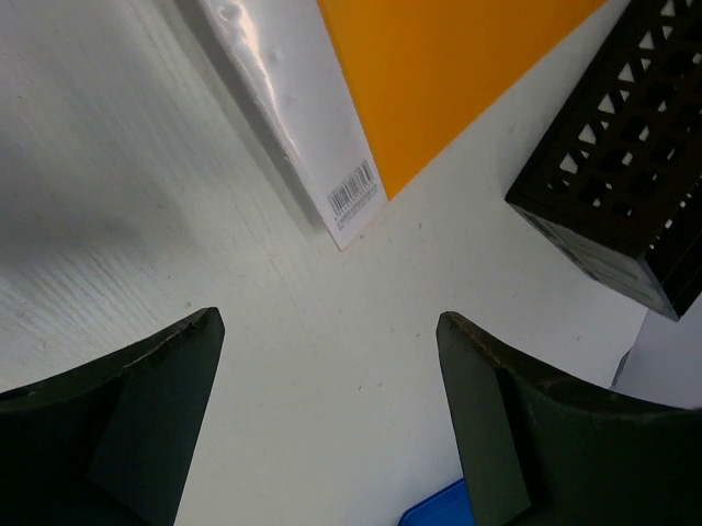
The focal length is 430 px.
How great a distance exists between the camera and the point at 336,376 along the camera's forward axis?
272 mm

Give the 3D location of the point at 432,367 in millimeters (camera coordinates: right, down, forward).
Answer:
(72, 81, 346)

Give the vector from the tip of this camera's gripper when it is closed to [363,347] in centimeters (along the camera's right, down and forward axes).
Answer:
(1.9, 3.5, 12.6)

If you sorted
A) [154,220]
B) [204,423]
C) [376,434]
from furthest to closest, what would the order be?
[376,434], [204,423], [154,220]

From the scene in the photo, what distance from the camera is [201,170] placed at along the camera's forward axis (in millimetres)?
156

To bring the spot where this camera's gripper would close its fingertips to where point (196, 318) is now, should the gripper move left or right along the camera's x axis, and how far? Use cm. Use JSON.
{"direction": "left", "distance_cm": 3.8}

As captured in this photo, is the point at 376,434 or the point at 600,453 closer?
the point at 600,453

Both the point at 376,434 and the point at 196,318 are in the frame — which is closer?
the point at 196,318

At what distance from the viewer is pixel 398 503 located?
18.12 inches

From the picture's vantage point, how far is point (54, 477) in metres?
0.066

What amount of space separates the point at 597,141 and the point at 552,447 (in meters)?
0.279

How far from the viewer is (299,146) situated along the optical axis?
0.162 m

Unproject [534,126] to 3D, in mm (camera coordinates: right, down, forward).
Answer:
(119, -87, 265)

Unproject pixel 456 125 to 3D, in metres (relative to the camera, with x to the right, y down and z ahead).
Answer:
(0.057, -0.071, 0.215)

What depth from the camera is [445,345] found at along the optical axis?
13.2 centimetres

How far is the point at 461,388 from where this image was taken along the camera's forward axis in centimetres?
11.5

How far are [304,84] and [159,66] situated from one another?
0.048m

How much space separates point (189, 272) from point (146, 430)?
89 mm

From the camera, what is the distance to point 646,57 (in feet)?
0.845

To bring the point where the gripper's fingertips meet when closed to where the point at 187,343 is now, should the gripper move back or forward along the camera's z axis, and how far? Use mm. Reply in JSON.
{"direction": "back", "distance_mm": 33}

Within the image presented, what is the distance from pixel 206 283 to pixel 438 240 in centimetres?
14.4

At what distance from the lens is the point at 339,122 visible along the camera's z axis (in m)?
0.170

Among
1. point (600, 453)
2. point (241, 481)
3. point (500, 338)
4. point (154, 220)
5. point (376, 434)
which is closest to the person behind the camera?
point (600, 453)

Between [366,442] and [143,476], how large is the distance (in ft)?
0.903

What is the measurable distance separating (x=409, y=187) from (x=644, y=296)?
235 mm

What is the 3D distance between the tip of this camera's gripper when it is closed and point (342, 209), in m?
0.057

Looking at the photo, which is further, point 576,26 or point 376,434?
point 376,434
